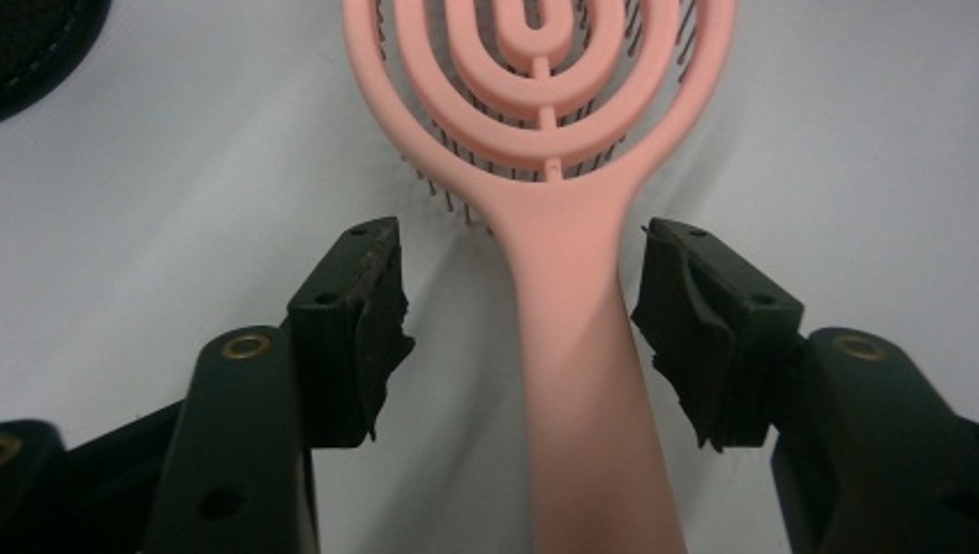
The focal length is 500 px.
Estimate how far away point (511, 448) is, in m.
0.112
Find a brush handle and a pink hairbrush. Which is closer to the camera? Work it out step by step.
Brush handle: at (599, 483), depth ≈ 7.3 cm
Pink hairbrush: at (516, 128), depth ≈ 9.3 cm
Comparison: 7.3 < 9.3
Answer: brush handle
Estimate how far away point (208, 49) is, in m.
0.129
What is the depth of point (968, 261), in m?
0.128
